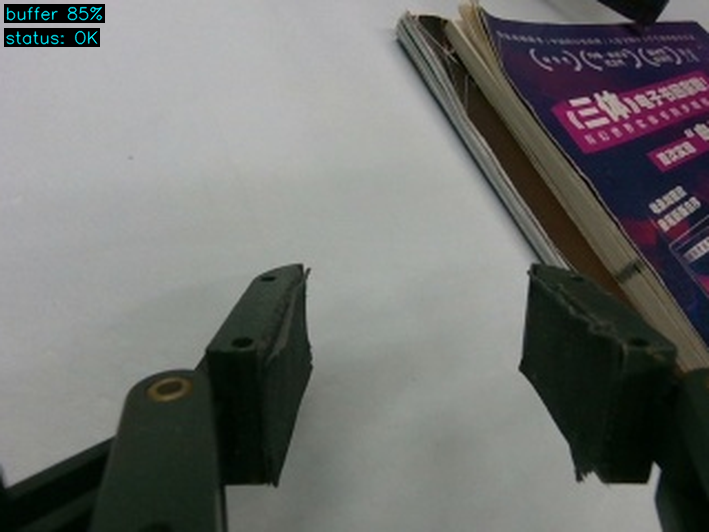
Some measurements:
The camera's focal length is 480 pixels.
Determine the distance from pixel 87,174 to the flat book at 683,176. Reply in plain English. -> Just about 0.208 meters.
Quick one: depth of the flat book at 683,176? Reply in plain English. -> Its depth is about 0.179 meters.
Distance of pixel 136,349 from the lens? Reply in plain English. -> The depth is 0.117 meters.
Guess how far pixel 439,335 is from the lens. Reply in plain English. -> I'd estimate 0.139 meters.
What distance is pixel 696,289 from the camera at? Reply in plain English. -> It's 0.148 meters away.
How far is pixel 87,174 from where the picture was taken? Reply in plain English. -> Depth: 0.142 meters.
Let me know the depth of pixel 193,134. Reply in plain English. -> Estimated at 0.159 meters.
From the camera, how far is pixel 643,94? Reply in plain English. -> Close to 0.205 meters.
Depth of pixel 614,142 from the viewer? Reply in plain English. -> Maybe 0.180 meters.
